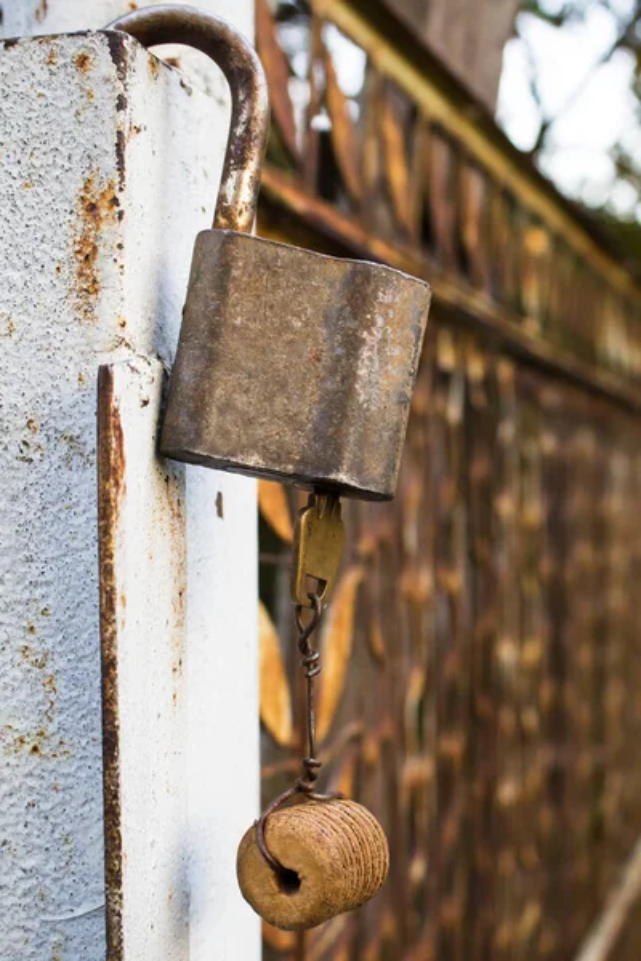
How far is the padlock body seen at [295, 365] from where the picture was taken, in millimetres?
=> 408mm
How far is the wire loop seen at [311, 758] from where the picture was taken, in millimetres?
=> 421mm
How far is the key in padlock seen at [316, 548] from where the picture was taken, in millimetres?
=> 420mm
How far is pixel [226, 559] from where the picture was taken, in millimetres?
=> 469mm
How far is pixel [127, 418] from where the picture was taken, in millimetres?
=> 394mm
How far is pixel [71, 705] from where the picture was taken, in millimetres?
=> 404mm
